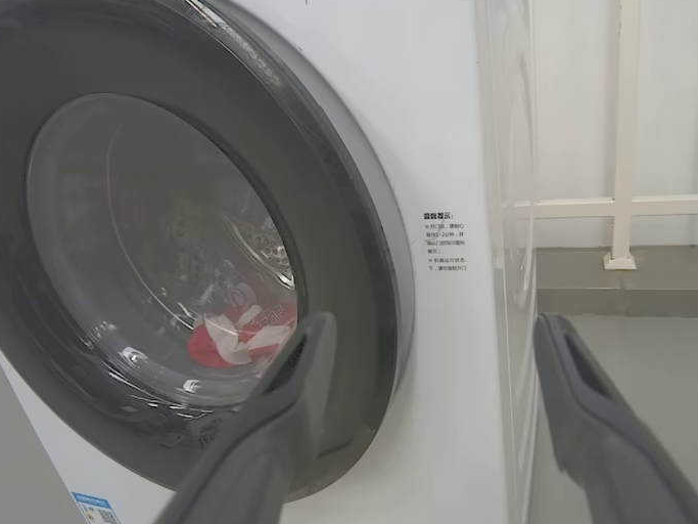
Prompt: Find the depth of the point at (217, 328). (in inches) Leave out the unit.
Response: 23.0

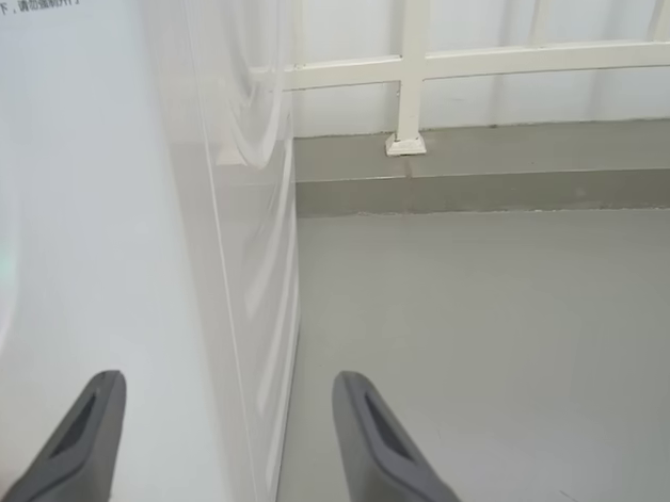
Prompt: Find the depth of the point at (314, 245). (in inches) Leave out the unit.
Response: 38.2

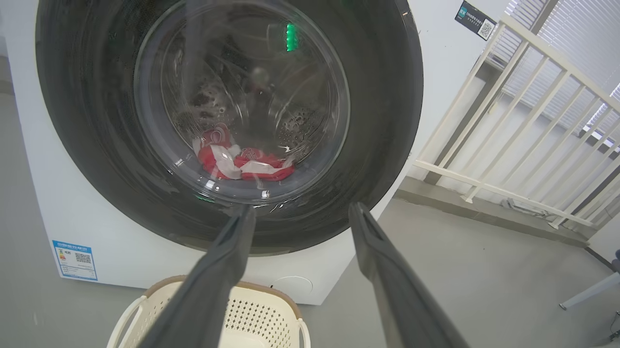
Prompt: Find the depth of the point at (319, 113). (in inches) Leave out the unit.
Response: 15.4

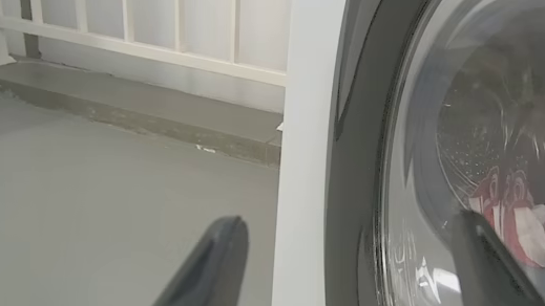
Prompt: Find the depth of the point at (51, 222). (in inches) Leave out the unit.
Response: 46.2

